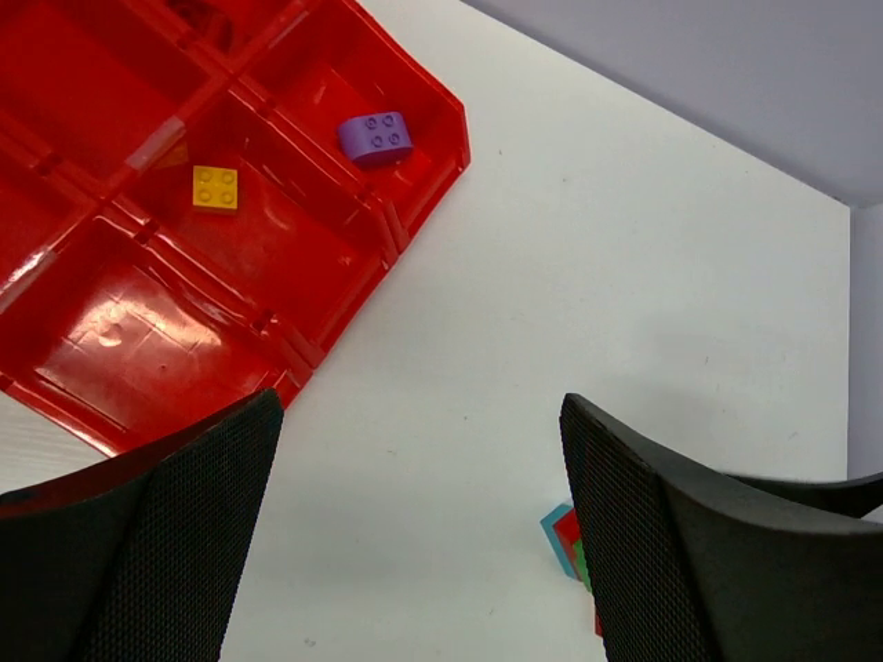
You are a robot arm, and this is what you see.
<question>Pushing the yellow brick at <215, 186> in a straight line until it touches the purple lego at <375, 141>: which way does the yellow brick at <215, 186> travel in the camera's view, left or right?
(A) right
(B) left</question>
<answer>A</answer>
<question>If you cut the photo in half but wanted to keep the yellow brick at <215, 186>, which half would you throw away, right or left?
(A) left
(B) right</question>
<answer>B</answer>
